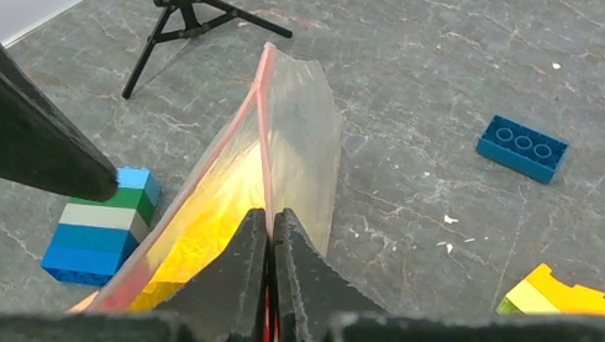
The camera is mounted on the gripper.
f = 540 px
Input: Give me the range from the camera to the point at (326,45).
[a] 115 cm
[b] 56 cm
Output: b
Input: Relative to the camera, is the point at (409,268) farther off than the point at (230,79)?
[a] Yes
[b] No
Output: b
Input: The point at (508,212) or the point at (551,9), which one's closer?
[a] the point at (551,9)
[b] the point at (508,212)
Output: b
